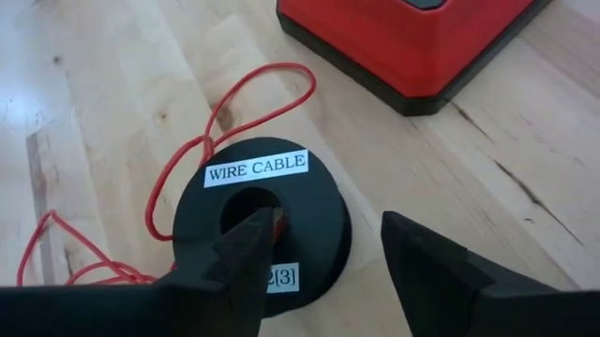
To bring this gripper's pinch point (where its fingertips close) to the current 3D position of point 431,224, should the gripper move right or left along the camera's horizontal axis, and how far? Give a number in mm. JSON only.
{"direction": "right", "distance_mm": 44}

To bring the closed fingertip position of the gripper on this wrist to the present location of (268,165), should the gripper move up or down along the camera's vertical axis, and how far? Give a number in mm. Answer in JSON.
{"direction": "up", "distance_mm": 20}

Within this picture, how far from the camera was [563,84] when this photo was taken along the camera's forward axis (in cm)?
13.1

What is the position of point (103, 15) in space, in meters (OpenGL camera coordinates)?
(-0.162, 0.126, -0.245)

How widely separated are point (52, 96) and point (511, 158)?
299 mm

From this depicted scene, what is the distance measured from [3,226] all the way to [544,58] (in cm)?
32.2

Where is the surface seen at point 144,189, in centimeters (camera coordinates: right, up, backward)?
(-9.0, -1.1, -17.3)

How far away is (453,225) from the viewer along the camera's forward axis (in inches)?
4.88

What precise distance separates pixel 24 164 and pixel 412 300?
0.856 ft

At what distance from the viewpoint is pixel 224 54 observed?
0.193m

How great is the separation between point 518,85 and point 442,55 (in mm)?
47

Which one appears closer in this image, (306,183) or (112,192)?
(306,183)

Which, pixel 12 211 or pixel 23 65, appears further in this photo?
pixel 23 65

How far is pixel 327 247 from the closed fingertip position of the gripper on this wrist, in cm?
1.0

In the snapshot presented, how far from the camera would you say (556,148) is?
12.3cm

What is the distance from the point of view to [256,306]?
0.275 feet

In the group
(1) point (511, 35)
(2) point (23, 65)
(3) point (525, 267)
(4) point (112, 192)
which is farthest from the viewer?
(2) point (23, 65)

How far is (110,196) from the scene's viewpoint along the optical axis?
7.04 inches

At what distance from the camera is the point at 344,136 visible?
5.94 inches

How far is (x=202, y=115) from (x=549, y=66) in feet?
0.583

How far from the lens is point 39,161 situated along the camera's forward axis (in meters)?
0.206

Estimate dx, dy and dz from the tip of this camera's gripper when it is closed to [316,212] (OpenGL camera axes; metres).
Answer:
(-0.005, 0.002, -0.006)

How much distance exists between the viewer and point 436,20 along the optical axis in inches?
4.06

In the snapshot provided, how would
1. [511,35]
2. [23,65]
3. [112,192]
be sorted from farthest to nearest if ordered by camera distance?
1. [23,65]
2. [112,192]
3. [511,35]

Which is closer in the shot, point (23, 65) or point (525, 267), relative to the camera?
point (525, 267)

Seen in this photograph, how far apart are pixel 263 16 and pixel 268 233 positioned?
0.156m

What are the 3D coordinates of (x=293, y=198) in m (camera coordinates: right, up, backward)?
(-0.003, -0.011, -0.118)
